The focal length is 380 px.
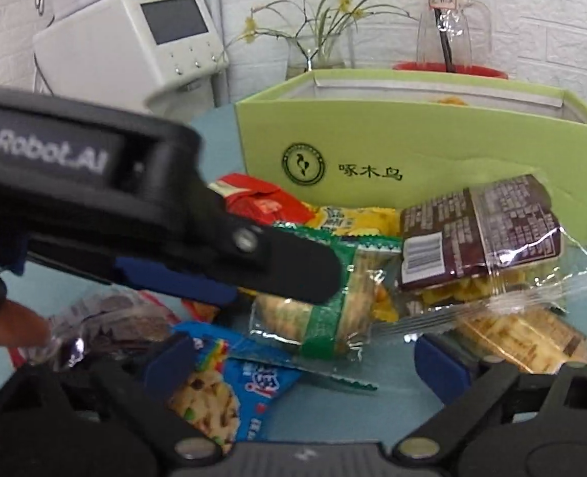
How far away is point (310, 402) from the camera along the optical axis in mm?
155

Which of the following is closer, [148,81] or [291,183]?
[291,183]

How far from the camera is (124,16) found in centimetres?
57.3

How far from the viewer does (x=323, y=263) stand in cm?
10.7

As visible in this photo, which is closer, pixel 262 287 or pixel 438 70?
pixel 262 287

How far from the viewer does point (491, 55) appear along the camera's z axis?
0.563 meters

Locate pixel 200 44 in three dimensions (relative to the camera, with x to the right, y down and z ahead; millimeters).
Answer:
(-198, -408, 714)

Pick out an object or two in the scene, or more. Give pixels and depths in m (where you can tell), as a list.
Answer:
- glass jug [447, 28]
- blue cookie bag [224, 391]: 0.137 m

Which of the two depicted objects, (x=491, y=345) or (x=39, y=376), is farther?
(x=491, y=345)

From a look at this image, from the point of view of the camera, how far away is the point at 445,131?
0.741 ft

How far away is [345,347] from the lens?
14.5 cm

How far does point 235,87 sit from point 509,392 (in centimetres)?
87.3

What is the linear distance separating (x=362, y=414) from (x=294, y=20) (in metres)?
0.756

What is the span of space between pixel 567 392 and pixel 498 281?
80 millimetres

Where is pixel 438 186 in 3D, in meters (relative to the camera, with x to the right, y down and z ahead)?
(0.099, -0.036, 0.247)

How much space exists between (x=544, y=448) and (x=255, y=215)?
198 mm

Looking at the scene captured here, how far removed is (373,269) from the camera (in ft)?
0.530

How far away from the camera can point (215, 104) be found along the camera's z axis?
0.868 metres
